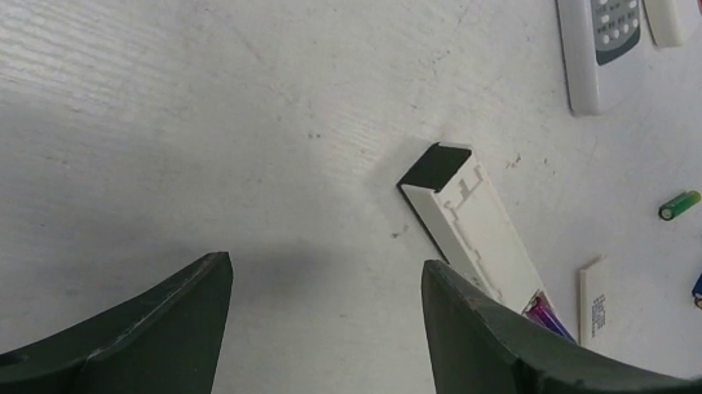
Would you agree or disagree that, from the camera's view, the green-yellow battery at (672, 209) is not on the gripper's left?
Agree.
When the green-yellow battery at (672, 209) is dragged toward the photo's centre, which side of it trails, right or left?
Right.
